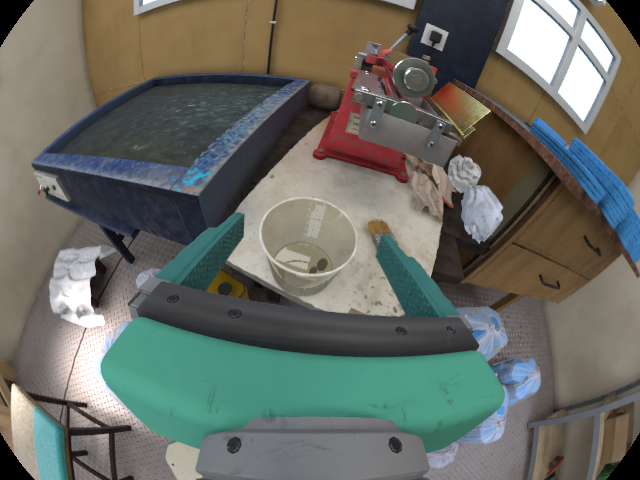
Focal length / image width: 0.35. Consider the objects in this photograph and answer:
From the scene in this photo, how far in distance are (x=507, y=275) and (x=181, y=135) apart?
2.978 ft

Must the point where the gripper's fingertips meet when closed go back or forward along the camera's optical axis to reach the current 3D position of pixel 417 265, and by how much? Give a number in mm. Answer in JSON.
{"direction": "back", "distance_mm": 53}

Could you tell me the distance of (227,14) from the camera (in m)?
0.49

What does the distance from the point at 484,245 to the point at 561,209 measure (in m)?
0.22

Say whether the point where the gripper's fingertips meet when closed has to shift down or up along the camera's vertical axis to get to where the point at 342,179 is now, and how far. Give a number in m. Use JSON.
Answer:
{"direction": "up", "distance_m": 0.119}

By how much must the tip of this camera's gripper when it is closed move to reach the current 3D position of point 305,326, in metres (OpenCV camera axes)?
(0.002, 0.032, -0.139)

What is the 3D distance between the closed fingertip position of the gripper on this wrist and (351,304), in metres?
0.13

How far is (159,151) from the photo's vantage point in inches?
14.11

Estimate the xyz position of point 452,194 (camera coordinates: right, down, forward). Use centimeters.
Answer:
(36.4, -12.5, 53.6)

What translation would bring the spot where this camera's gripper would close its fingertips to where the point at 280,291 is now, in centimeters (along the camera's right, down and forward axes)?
(-4.5, 7.2, 8.1)

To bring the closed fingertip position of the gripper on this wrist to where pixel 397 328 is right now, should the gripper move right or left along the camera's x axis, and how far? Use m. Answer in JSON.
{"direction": "right", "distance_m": 0.035}

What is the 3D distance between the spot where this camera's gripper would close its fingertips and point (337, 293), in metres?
0.12

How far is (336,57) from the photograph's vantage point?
2.024ft

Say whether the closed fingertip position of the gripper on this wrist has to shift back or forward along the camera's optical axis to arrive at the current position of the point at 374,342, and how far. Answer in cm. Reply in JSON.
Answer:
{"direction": "back", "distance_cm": 14.1}

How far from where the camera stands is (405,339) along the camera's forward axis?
0.228 ft

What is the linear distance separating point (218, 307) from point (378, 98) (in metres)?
0.23

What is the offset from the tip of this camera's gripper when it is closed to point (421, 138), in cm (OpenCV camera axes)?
(12.1, -11.0, 0.9)

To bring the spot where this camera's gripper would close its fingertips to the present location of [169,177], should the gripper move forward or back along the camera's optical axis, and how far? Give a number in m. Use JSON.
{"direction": "forward", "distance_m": 0.055}

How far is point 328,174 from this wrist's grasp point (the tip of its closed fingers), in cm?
27.4

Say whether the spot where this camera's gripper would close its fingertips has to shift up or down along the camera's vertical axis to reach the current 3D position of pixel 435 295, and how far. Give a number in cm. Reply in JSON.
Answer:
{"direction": "down", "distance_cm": 3.7}
